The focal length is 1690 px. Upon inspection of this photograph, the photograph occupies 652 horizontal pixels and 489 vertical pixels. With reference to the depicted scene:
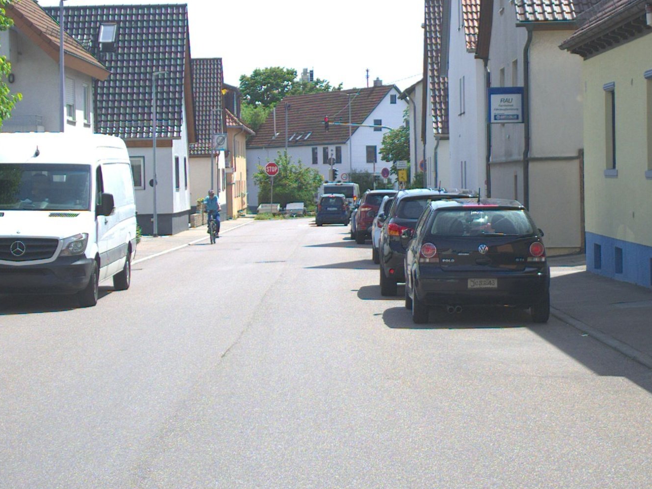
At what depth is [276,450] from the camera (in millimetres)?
10130

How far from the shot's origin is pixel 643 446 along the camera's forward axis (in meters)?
10.2

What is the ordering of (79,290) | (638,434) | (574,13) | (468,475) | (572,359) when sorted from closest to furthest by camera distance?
(468,475)
(638,434)
(572,359)
(79,290)
(574,13)

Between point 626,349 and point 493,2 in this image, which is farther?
point 493,2

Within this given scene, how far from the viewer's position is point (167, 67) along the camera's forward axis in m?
69.9

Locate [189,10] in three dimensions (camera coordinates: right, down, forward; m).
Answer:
(-5.79, -9.88, 71.67)

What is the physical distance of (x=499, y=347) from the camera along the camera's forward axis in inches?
655

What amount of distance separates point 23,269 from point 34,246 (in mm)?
407

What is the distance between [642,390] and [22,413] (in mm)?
4737

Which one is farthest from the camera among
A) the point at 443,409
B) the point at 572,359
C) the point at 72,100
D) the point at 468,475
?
the point at 72,100

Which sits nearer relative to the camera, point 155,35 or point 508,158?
point 508,158

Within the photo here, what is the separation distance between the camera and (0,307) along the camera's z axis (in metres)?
24.3

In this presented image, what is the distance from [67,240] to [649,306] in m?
8.26

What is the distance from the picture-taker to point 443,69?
72.8 meters

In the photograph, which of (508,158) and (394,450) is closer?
(394,450)

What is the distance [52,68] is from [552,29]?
17.6m

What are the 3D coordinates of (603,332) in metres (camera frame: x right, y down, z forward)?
(2.93, 0.92, 17.90)

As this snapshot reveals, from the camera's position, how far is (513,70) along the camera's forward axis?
43028mm

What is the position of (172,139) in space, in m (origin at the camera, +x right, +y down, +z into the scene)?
(-6.15, -4.19, 68.01)

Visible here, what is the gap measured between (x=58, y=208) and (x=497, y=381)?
39.1ft

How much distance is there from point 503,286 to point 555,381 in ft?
19.3

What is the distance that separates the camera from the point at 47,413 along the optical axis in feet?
39.9

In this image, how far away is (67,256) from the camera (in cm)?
2384
